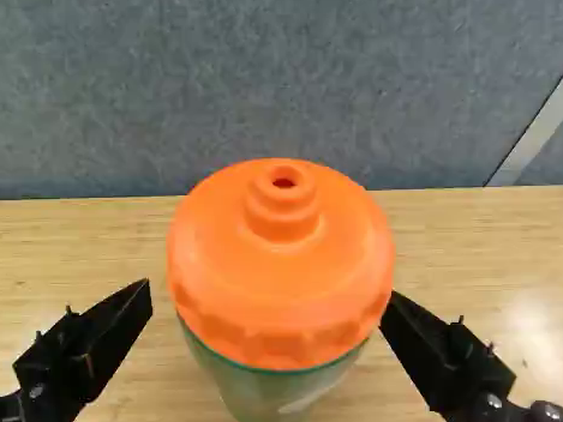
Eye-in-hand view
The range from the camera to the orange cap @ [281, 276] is 7.0 centimeters.
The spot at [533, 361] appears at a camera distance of 25.0 centimeters.
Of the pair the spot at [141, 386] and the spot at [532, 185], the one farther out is the spot at [532, 185].
